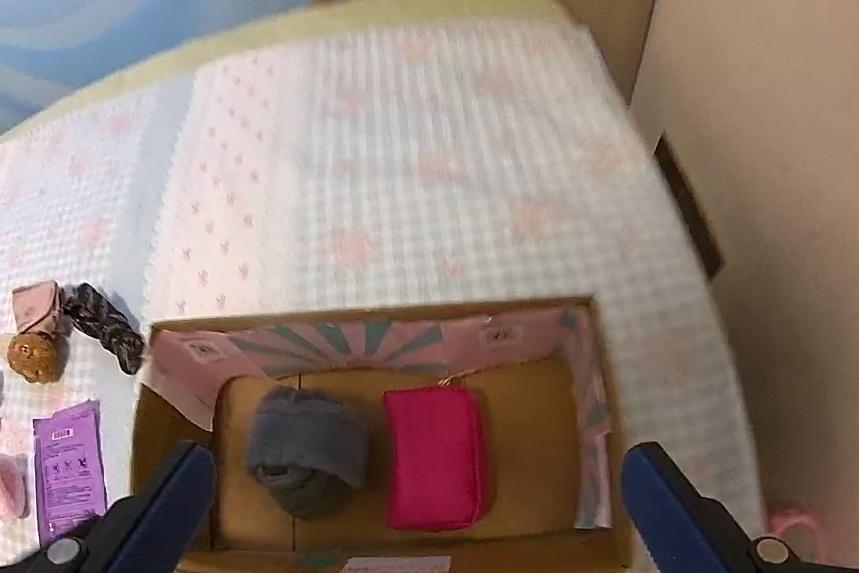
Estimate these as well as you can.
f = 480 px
If one arm comes in from the left edge of the photo and another from the right, which arm is farther from the brown ball, right or left?
Options: right | left
right
A vertical partition drawn in the image halfway between the flat magenta pouch at 434,457 and the brown ball splits the picture in two. Which part holds the brown ball: left or right?
Options: left | right
left
The gripper is over the purple packet at 68,469 and must go to the flat magenta pouch at 434,457. Which way across the image should it move, left or right?
Options: left | right
right
Would taping a card over the right half of the image leave the cardboard box at 602,567 mostly uncovered?
Options: no | yes
no
Which side, right or left, should the arm veer to deliberately nudge the purple packet at 68,469?
Options: left | right
left
